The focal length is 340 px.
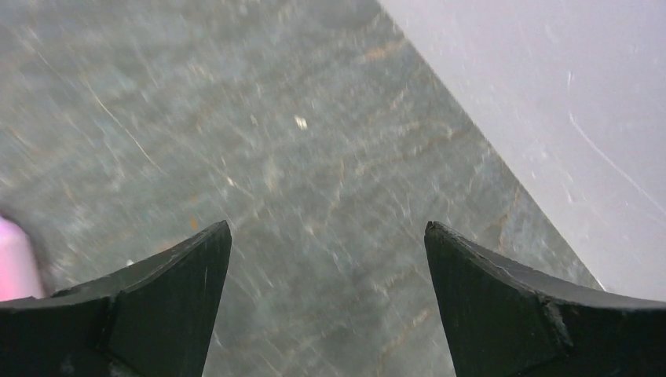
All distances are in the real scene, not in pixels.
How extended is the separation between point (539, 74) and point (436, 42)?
0.112 m

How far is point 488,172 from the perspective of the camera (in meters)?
0.273

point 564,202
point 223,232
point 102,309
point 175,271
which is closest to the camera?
point 102,309

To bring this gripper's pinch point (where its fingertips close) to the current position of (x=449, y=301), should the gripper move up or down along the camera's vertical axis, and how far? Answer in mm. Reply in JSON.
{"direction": "down", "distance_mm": 23}

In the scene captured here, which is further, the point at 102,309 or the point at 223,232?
the point at 223,232

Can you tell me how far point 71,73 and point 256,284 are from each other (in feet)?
0.631

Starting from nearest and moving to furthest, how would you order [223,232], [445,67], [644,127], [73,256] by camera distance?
[223,232] → [73,256] → [644,127] → [445,67]

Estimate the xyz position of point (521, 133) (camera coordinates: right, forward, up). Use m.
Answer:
(0.169, 0.301, 0.050)

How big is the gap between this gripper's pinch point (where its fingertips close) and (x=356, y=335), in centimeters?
7.9

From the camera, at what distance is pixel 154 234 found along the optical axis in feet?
0.628

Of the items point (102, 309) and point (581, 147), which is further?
point (581, 147)

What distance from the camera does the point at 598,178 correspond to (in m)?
0.259

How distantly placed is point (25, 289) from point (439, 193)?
24.5 centimetres

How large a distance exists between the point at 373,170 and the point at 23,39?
259 mm

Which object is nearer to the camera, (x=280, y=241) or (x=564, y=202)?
(x=280, y=241)

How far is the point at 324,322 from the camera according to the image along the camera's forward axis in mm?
190

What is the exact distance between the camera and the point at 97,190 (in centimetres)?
19.6

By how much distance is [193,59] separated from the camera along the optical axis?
0.849 feet

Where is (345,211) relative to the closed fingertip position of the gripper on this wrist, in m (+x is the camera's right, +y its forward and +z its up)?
(0.011, 0.076, 0.002)

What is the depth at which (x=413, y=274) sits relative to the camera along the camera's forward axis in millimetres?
216

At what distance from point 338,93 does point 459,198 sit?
12.6 cm

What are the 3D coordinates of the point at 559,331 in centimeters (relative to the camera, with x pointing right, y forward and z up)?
(4.2, 6.2, -2.6)

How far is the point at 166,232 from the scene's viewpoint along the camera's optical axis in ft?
0.634

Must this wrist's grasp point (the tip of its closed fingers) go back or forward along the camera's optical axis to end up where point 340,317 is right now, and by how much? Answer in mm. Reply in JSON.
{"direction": "forward", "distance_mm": 43}

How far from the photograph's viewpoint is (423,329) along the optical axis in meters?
0.200

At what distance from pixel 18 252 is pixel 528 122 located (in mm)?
358

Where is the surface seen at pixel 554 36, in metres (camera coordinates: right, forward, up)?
(0.167, 0.252, 0.115)
